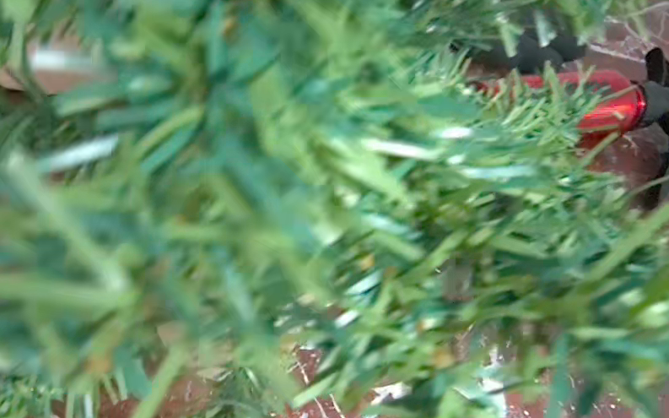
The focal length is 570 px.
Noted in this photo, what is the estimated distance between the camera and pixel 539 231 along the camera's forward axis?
114mm

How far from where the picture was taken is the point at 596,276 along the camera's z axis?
10.4 cm

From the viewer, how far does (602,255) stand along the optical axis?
0.361ft

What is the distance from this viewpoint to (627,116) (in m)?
0.412

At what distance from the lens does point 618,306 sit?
0.101 meters
